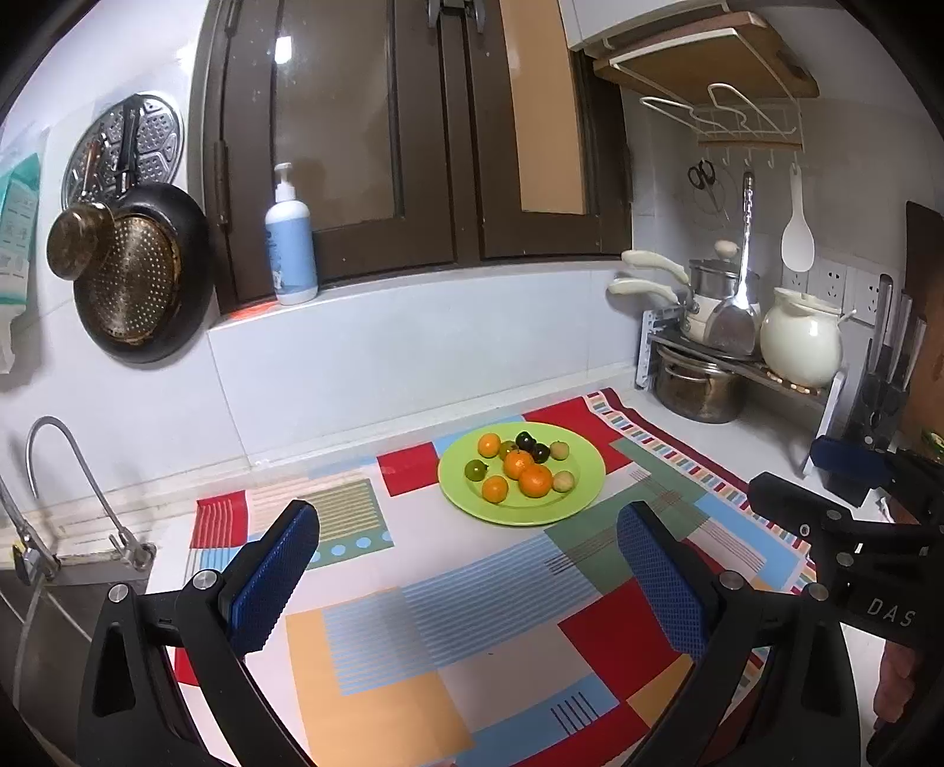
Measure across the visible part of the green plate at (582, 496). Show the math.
True size ~ 21.5 cm
Opposite edges: (436, 474), (605, 474)
Size in the image = 605 - 436 = 169 px
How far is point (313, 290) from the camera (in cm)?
41.8
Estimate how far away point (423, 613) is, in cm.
29.2
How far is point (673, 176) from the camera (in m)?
0.535
